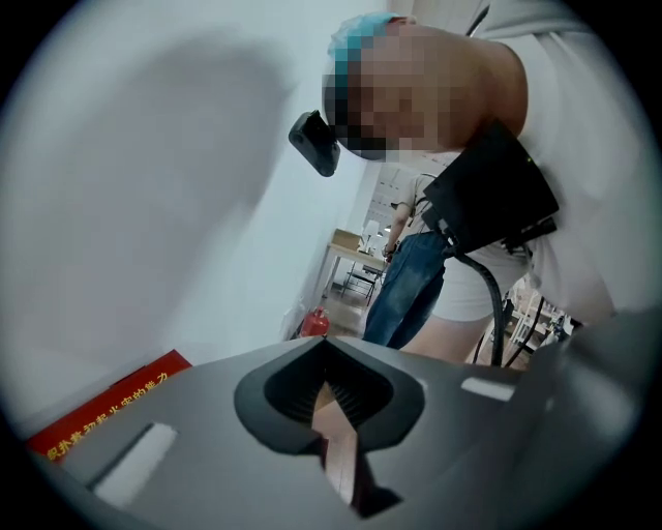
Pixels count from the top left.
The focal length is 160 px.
Does the camera see the spot at pixel (253, 328) from a shorter distance than the spot at pixel (231, 301)? True or false?
false

Let me check the distance from the spot at pixel (231, 301) to the spot at pixel (333, 232). Reply in plain English.
A string stretched from the spot at pixel (231, 301) to the spot at pixel (333, 232) would measure 0.920 m.

how far apart the spot at pixel (356, 300) and the spot at pixel (355, 244)
Reply in plain English.
Measured point to point, the spot at pixel (356, 300) and the spot at pixel (355, 244) are 1.283 m apart.

Between the spot at pixel (253, 328) and the spot at pixel (339, 286), what's the distance? Reply in plain English.
The segment joining the spot at pixel (253, 328) and the spot at pixel (339, 286) has a length of 2.215 m.

Which is more close to camera, the spot at pixel (356, 300) or the spot at pixel (355, 244)? Reply in plain English.
Of the spot at pixel (355, 244) and the spot at pixel (356, 300), the one nearer the lens is the spot at pixel (355, 244).

What's the extra depth of the spot at pixel (333, 232) beyond the spot at pixel (258, 334)? Reply in plain English.
With the spot at pixel (258, 334) set to zero depth, the spot at pixel (333, 232) sits at 0.702 m.

Depth of the spot at pixel (339, 286) from the viewer? Reply in plain English.
The camera depth at the spot at pixel (339, 286) is 2.539 m.

